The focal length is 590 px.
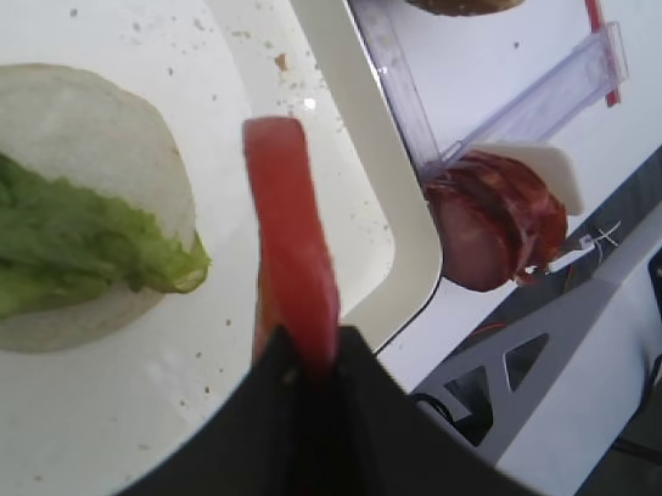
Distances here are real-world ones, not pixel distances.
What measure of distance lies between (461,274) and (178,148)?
0.145 meters

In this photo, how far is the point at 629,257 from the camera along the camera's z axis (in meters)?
0.431

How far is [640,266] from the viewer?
0.429 metres

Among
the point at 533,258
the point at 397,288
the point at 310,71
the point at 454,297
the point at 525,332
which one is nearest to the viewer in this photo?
the point at 310,71

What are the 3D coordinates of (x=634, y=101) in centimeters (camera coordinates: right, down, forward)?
(19.7, -9.5, 39.4)

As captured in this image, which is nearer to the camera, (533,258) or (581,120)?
(533,258)

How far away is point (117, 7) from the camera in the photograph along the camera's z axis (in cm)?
20.3

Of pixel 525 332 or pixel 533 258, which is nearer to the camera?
pixel 533 258

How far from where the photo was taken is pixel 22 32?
0.617ft

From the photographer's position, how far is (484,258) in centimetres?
27.3

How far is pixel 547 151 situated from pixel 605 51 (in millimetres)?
135

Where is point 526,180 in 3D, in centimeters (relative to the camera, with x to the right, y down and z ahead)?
(8.6, -3.0, 26.6)

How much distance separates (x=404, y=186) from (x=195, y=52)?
11.0 cm

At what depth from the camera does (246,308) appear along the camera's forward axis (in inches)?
10.14

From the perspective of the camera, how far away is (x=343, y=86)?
0.255m

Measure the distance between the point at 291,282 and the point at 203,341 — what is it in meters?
0.155

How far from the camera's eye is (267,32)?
237mm

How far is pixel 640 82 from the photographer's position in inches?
15.52

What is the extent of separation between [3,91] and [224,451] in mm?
154

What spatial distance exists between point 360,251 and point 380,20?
0.107 meters

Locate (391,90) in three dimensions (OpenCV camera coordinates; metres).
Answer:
(0.028, -0.074, 0.279)

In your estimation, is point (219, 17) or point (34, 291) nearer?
point (34, 291)

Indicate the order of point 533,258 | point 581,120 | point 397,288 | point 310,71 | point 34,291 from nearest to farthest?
1. point 34,291
2. point 310,71
3. point 533,258
4. point 397,288
5. point 581,120
